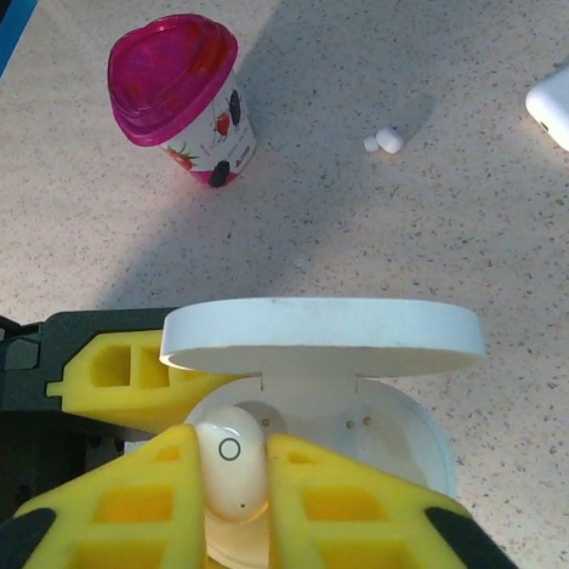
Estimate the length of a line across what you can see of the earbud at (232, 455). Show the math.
True span: about 2.0 cm
Edge pixels: (226, 408), (242, 521)
Apparent span = sqrt((242 - 226)^2 + (521 - 408)^2) = 114 px
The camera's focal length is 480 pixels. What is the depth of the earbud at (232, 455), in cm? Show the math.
Distance from the camera = focal length * true span / apparent span = 480 * 2.0 / 114 = 8.4 cm
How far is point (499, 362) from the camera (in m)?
0.273
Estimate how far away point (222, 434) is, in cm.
8.7
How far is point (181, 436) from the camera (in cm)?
8.7
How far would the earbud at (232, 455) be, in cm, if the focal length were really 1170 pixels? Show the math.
Distance from the camera = focal length * true span / apparent span = 1170 * 2.0 / 114 = 20.5 cm
